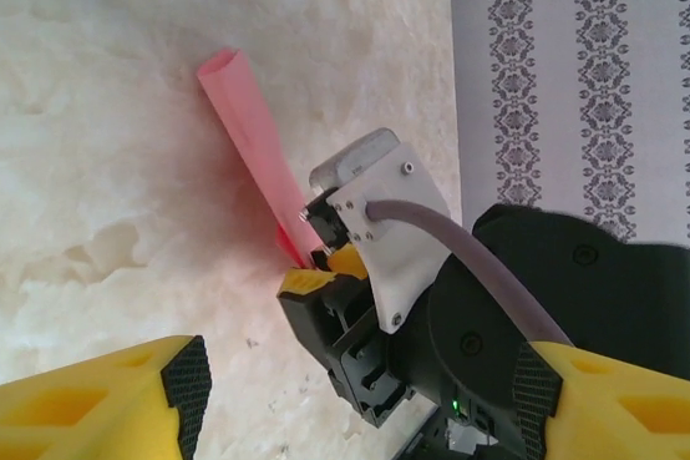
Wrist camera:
Side offset from my fingertips to the long narrow strip at 243,117?
Answer:
3.1 inches to the left
What is the depth gap between the gripper fingertips and the long narrow strip at 243,117, along the approach direction only?
Answer:
9.5 inches
